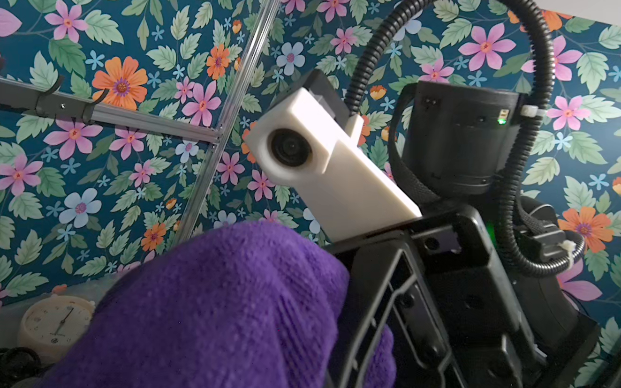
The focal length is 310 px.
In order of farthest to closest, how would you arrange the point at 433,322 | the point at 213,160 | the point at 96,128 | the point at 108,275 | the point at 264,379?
the point at 213,160
the point at 108,275
the point at 96,128
the point at 433,322
the point at 264,379

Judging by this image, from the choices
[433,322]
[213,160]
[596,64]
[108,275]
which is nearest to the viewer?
[433,322]

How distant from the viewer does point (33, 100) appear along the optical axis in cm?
45.0

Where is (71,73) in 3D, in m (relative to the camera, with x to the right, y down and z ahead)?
(-0.415, -0.197, 0.504)

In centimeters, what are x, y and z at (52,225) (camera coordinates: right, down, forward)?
(-53.2, 5.9, 61.5)

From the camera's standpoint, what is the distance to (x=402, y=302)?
0.127 metres

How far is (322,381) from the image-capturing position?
73 mm

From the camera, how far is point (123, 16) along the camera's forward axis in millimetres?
533

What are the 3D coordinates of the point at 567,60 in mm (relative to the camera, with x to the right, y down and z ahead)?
(537, -267, 685)

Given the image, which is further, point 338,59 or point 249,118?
point 249,118

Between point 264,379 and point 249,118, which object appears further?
point 249,118

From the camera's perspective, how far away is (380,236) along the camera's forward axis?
14.2cm

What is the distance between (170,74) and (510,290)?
29.16 inches

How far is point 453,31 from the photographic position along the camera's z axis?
29.79 inches

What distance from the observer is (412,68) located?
2.599 ft

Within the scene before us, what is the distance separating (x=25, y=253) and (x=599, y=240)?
45.29 inches

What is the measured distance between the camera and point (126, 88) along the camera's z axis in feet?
1.986

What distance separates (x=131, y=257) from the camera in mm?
856

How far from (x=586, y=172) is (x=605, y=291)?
0.737 ft

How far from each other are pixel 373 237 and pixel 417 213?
2.2 centimetres

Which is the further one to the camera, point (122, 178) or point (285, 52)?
point (285, 52)

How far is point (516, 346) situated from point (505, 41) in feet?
2.580

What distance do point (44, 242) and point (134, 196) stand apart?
204 millimetres
